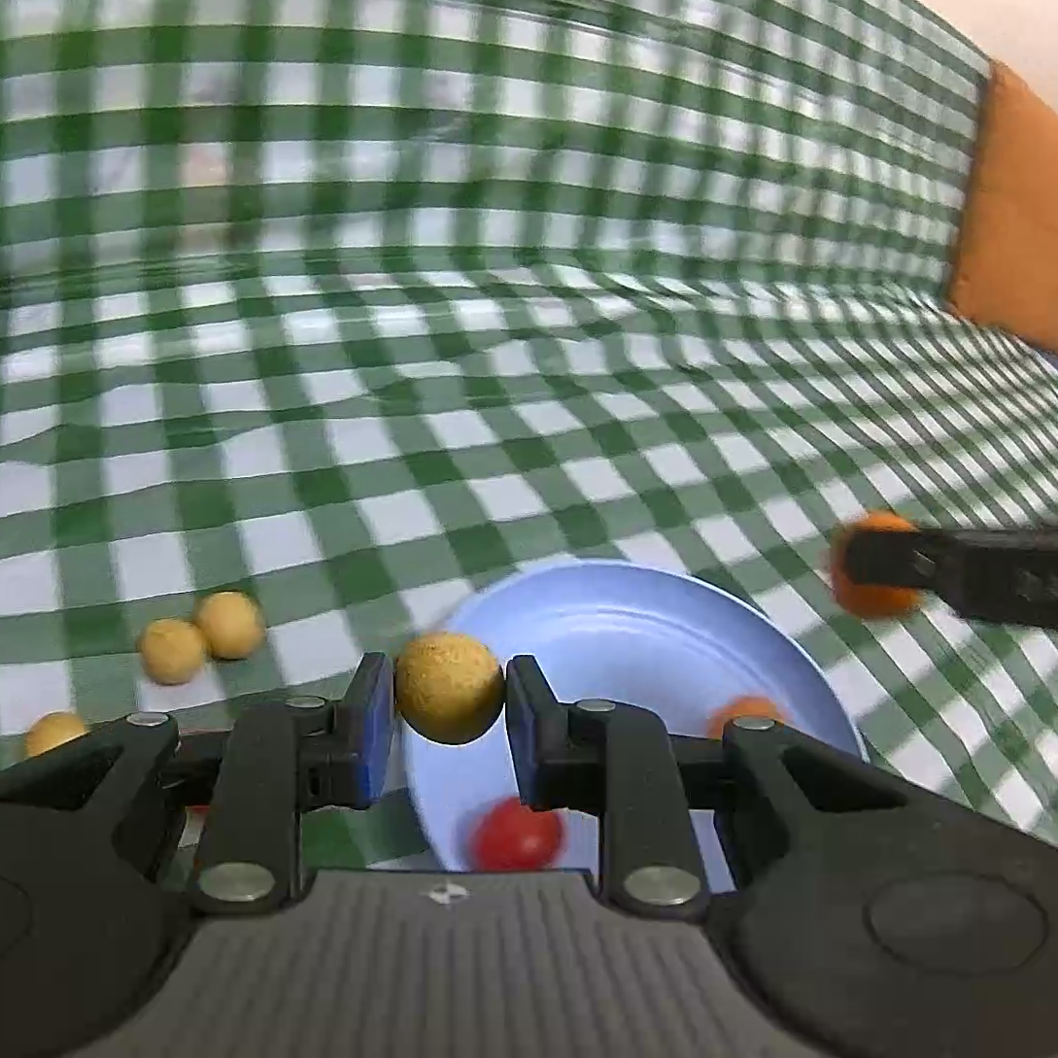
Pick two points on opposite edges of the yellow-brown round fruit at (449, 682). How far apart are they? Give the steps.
True size ≈ 2.2 cm
Edge pixels: (449, 633), (449, 743)
Size in pixels = 743 - 633 = 110 px
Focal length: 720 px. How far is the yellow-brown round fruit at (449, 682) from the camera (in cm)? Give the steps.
Distance from the camera = focal length × true size / size in pixels = 720 × 2.2 / 110 = 14.4 cm
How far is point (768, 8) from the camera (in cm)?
55.6
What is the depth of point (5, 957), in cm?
4.2
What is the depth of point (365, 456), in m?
0.384
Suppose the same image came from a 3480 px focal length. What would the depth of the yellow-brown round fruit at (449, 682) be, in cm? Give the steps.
Distance from the camera = focal length × true size / size in pixels = 3480 × 2.2 / 110 = 69.6 cm
